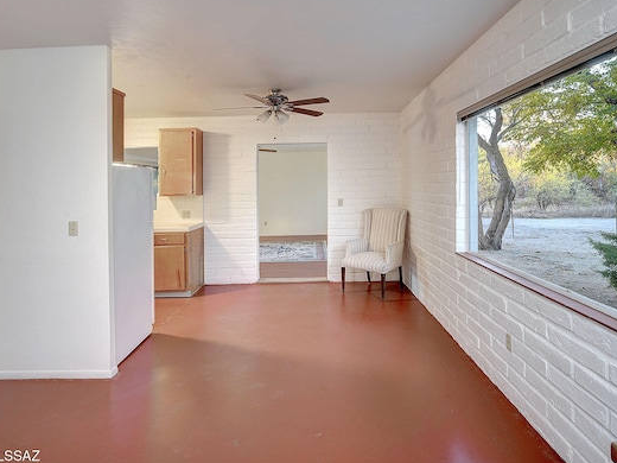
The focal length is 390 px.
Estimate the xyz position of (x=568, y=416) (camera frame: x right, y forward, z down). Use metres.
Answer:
(1.19, 1.77, 0.84)

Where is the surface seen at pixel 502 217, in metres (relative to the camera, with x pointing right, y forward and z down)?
(1.40, 2.78, -0.10)

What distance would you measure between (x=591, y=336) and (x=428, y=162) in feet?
8.84

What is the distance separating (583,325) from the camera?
5.41 feet

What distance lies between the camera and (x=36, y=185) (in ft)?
9.17

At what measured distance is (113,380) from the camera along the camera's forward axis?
9.16ft

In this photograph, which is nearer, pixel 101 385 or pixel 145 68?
pixel 101 385

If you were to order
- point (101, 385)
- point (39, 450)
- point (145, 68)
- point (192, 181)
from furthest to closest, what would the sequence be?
point (192, 181), point (145, 68), point (101, 385), point (39, 450)

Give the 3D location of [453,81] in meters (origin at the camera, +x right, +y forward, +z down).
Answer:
(1.23, 3.26, -1.27)

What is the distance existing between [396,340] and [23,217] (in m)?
3.03

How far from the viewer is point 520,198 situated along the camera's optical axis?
252cm

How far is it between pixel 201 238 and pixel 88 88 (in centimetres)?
292

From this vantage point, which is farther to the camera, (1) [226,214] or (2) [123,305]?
(1) [226,214]

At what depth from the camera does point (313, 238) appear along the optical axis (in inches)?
407

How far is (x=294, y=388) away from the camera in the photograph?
2580mm

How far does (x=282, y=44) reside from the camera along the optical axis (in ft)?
9.25

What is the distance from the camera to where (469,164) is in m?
3.23

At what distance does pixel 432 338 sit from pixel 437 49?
2.37 metres

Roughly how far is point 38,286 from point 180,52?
6.56 feet

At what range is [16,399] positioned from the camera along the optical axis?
2.55 m

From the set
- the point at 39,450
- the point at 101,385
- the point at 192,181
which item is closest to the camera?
the point at 39,450

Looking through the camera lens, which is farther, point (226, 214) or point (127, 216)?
point (226, 214)

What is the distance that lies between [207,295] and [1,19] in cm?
347
